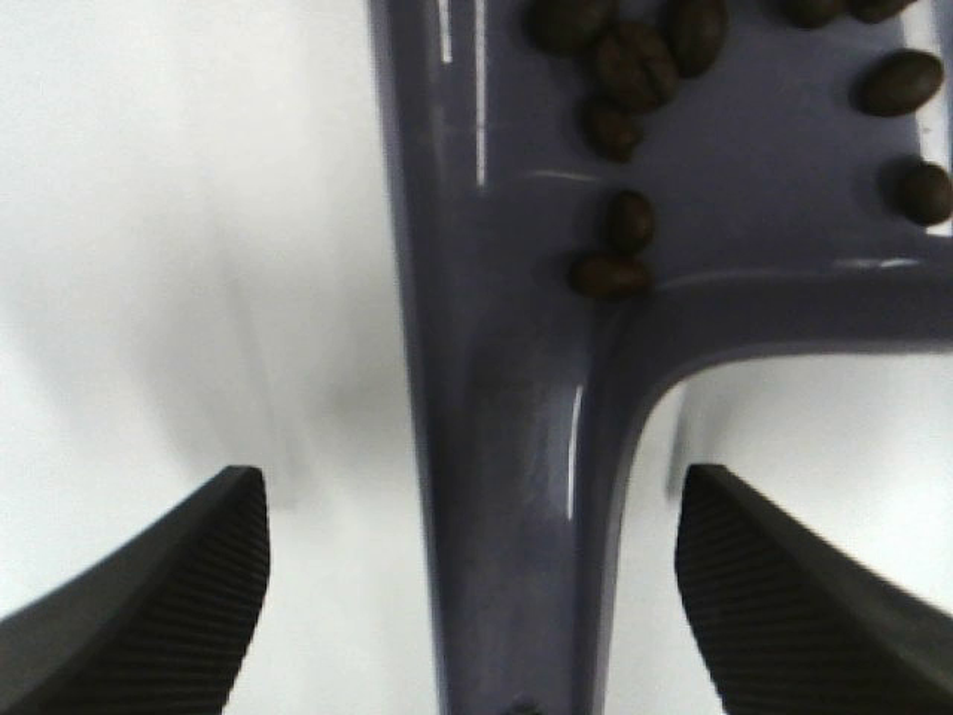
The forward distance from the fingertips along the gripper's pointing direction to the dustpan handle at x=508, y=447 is 3 cm.
